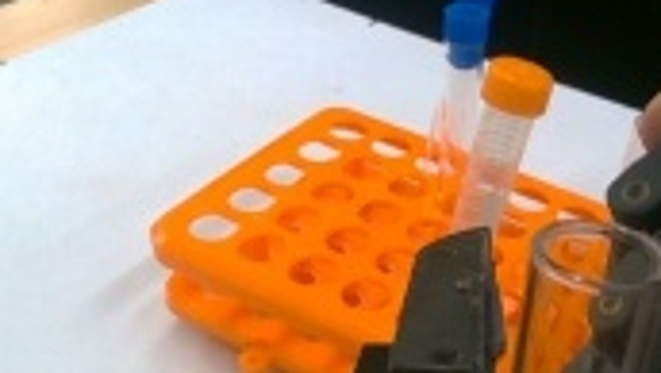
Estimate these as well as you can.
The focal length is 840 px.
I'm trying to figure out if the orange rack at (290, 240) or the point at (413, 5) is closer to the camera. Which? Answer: The orange rack at (290, 240).
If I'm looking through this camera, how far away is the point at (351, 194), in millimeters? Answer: 345 mm.
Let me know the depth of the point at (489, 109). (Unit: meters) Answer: 0.257 m.
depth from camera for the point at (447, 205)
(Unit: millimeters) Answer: 340 mm.
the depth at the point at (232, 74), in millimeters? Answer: 525 mm.
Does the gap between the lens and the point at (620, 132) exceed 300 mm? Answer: Yes.
